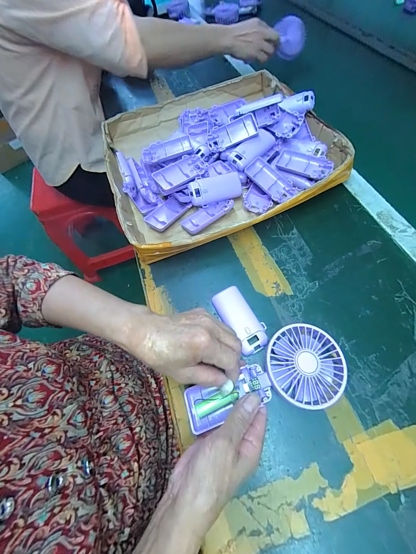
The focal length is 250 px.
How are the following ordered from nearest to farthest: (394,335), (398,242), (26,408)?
(26,408), (394,335), (398,242)

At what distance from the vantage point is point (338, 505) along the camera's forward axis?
10.67 inches

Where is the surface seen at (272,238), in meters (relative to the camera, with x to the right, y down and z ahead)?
(0.111, -0.069, 0.401)

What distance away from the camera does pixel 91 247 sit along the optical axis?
60.68 inches

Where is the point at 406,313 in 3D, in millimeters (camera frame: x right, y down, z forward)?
(275, 46, 332)

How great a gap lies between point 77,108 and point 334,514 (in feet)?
2.88

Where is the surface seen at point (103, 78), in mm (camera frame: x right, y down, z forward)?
(-300, -580, 656)

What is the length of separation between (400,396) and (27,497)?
1.203ft

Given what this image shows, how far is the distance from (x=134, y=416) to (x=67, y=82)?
0.72m

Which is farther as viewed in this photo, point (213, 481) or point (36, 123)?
point (36, 123)

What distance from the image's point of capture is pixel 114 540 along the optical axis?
0.28 m

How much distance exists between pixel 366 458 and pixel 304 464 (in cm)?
6.6

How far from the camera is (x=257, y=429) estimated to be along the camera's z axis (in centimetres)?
27.5

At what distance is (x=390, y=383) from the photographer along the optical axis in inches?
11.96

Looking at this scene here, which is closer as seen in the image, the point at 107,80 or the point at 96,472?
the point at 96,472

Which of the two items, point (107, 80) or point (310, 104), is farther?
point (107, 80)

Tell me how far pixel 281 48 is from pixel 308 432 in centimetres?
85.2

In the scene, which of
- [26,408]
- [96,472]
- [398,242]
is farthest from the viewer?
[398,242]

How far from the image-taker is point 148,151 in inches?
17.72

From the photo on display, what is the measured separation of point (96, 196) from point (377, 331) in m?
0.86

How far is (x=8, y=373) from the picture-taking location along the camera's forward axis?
21.7 centimetres

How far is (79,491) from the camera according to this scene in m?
0.23

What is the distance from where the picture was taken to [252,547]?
0.881ft
